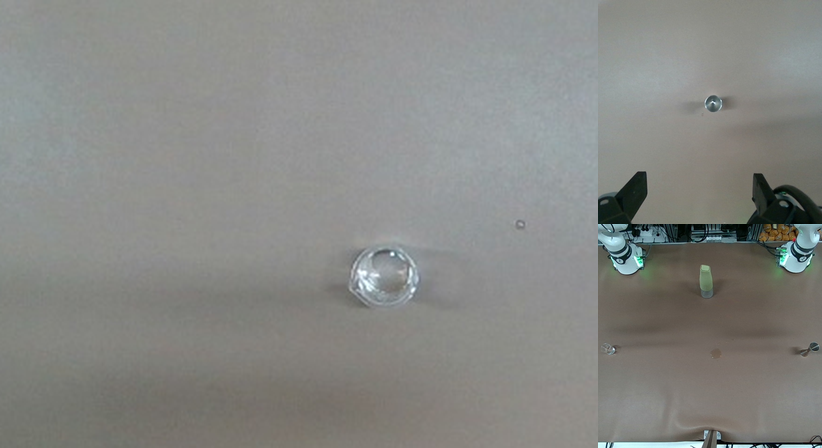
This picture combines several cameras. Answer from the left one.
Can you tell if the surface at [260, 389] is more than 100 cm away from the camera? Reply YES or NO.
NO
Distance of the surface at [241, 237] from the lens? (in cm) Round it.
63 cm
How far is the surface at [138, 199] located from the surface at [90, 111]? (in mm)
82 mm
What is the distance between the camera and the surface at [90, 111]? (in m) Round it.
0.65 m
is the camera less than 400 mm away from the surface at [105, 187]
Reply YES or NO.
NO
